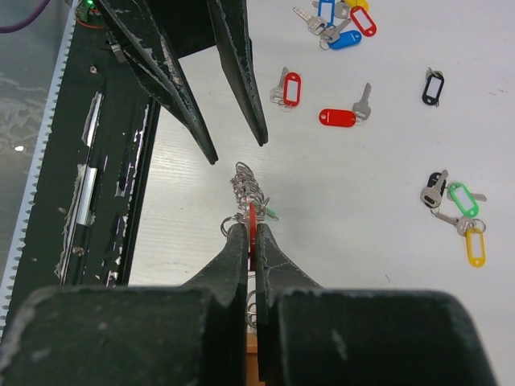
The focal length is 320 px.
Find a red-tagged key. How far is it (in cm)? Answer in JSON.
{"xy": [342, 118], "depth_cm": 40.9}
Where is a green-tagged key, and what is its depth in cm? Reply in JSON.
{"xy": [462, 196], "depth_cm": 39.9}
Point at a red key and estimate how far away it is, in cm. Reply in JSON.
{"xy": [292, 80], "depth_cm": 41.5}
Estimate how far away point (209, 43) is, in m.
0.19
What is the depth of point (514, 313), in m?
0.38
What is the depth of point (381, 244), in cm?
38.7
